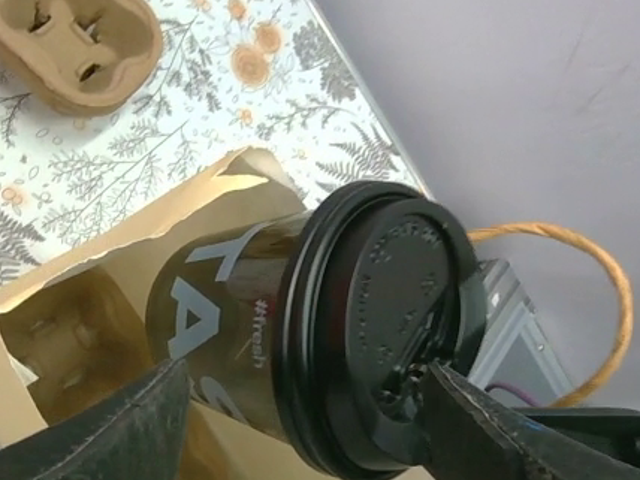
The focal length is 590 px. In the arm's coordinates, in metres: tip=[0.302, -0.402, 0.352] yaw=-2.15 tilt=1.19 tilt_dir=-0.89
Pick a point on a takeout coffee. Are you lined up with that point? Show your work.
Takeout coffee: pixel (308, 320)
Spot straight below the gripper: (297, 376)
Gap right in the picture ~ -0.001 m
Gap up in the picture ~ 0.014 m
Picture right, in the arm's axes = (cos(yaw), sin(yaw)) = (cos(-2.15), sin(-2.15)) = (-0.547, -0.837)
Picture up, in the arm's axes = (-sin(yaw), cos(yaw)) = (0.837, -0.547)
Move = gap right * picture right + gap up * picture up = -0.001 * (-0.547, -0.837) + 0.014 * (0.837, -0.547) = (0.012, -0.007) m
Goal = tip + move = (0.302, -0.402) + (0.012, -0.007) = (0.314, -0.409) m
Distance to move = sqrt(0.012**2 + (-0.007)**2) = 0.014 m
Lined up (within 0.02 m)? 0.014 < 0.02, so yes
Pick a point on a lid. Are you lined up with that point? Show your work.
Lid: pixel (380, 290)
Spot straight below the gripper: (297, 376)
Gap right in the picture ~ 0.019 m
Gap up in the picture ~ 0.023 m
Picture right, in the arm's axes = (cos(yaw), sin(yaw)) = (cos(-2.15), sin(-2.15)) = (-0.547, -0.837)
Picture up, in the arm's axes = (-sin(yaw), cos(yaw)) = (0.837, -0.547)
Move = gap right * picture right + gap up * picture up = 0.019 * (-0.547, -0.837) + 0.023 * (0.837, -0.547) = (0.009, -0.028) m
Goal = tip + move = (0.302, -0.402) + (0.009, -0.028) = (0.311, -0.430) m
Distance to move = sqrt(0.009**2 + (-0.028)**2) = 0.029 m
Lined up (within 0.02 m)? 0.029 >= 0.02, so no
